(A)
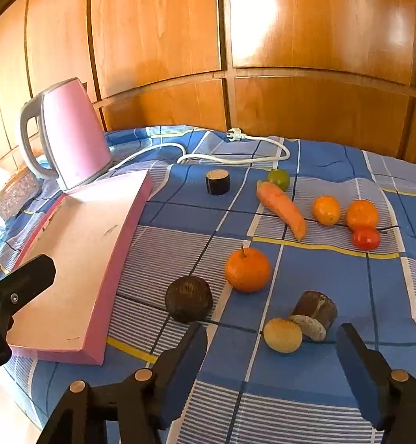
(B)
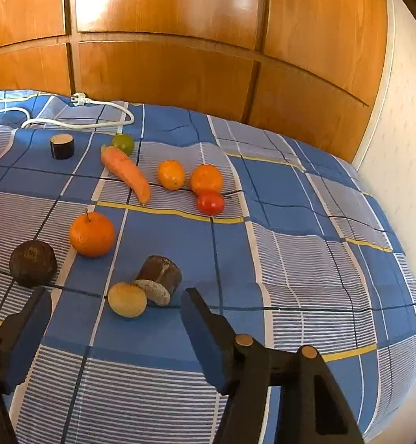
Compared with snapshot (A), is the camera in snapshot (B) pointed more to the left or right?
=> Right.
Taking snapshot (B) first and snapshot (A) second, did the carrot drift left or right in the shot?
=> Right.
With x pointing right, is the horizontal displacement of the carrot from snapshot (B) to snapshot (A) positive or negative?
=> Positive.
